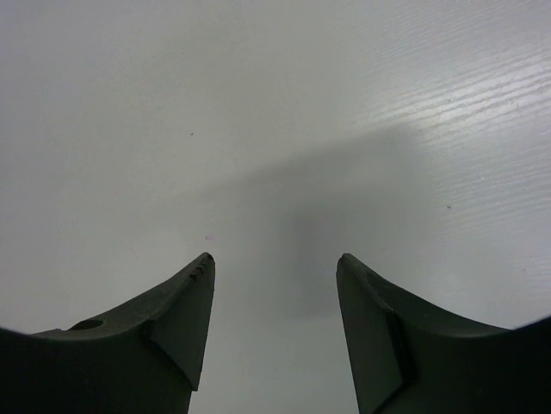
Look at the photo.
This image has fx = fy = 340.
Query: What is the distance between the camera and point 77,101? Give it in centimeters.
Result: The depth is 32.6 cm.
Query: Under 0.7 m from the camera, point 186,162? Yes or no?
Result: yes
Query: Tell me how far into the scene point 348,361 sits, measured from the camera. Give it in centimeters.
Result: 28.6 cm.
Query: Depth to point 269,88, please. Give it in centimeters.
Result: The depth is 26.4 cm.
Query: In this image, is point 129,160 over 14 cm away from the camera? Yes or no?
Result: yes
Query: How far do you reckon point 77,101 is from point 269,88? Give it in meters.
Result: Close to 0.199 m.
